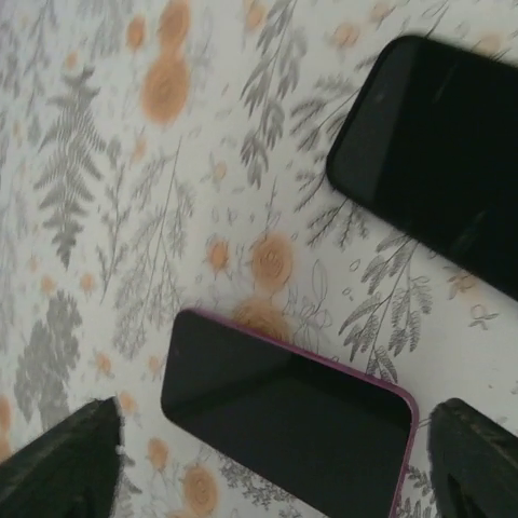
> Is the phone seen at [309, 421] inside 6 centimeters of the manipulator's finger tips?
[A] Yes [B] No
[B] No
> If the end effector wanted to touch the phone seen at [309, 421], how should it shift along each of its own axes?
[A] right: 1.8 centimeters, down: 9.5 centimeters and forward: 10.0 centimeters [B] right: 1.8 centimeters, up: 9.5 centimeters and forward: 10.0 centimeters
[A] right: 1.8 centimeters, down: 9.5 centimeters and forward: 10.0 centimeters
